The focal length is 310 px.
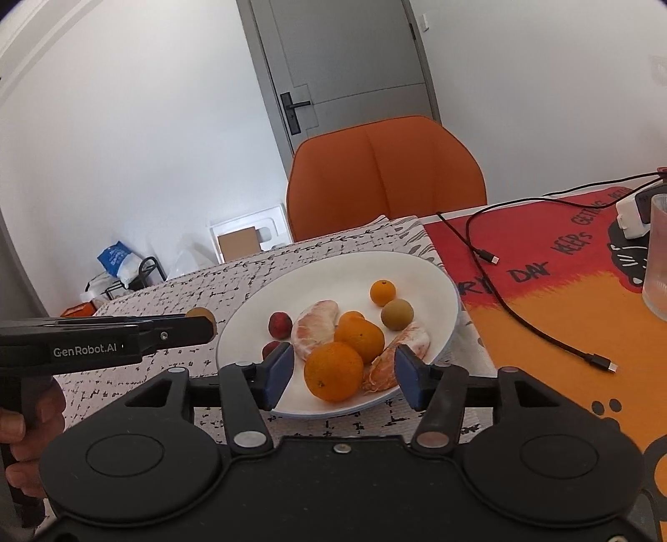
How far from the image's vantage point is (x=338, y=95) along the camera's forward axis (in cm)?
141.8

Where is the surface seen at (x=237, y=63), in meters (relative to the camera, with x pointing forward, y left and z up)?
(1.307, 0.558, 1.128)

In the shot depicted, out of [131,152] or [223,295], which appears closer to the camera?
[223,295]

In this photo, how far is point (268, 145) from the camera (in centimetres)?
153.8

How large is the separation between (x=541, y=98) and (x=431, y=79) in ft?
3.02

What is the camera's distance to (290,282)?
0.33m

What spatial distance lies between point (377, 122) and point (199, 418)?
0.77 meters

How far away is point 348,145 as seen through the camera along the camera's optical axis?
72.2cm

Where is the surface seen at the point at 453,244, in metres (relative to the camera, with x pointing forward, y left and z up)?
(0.383, -0.143, 0.040)

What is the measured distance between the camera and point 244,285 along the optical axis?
417mm

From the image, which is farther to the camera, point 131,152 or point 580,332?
point 131,152

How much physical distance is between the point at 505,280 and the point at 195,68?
1.81m

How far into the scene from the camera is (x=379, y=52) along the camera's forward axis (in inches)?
51.62

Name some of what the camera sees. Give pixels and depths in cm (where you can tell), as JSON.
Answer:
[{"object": "plate", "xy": [417, 267], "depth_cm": 28.5}, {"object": "brownish round fruit", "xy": [398, 314], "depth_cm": 25.1}, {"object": "orange", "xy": [334, 371], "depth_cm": 19.2}, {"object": "black cable", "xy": [549, 338]}]

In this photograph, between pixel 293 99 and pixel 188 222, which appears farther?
pixel 188 222

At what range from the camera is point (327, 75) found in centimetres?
136.5

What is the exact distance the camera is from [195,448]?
49mm

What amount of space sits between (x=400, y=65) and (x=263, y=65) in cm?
71.4
